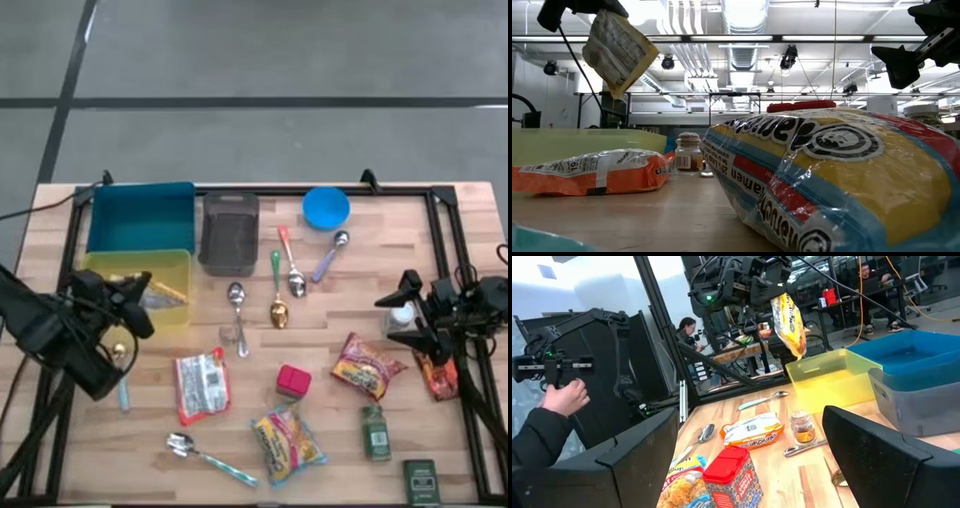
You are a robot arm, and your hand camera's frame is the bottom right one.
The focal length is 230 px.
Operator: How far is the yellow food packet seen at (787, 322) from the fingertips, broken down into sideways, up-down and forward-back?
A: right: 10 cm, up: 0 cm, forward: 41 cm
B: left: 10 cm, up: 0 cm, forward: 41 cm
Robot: A: right: 10 cm, up: 0 cm, forward: 41 cm
